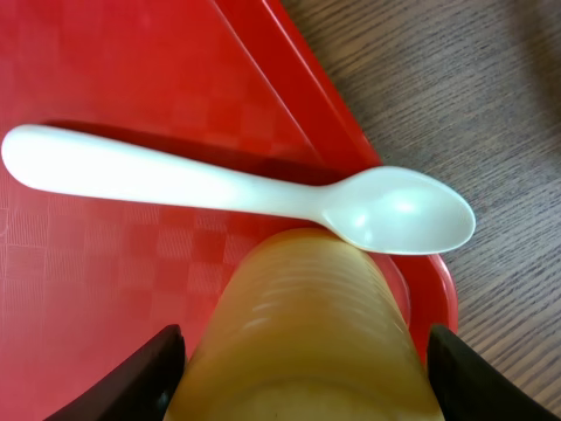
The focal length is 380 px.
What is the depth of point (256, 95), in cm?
14.1
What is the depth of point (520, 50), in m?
0.164
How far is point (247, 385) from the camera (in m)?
0.073
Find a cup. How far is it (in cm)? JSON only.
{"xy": [309, 333], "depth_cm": 8.5}
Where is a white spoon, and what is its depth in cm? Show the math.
Position in the image: (237, 192)
Edge pixels: (5, 165), (475, 220)
Size in pixels = √((475 - 5)² + (220 - 165)²) = 473 px
Real size ≈ 17.4 cm
Distance = focal length · real size / size in pixels = 380 · 17.4 / 473 = 14.0 cm
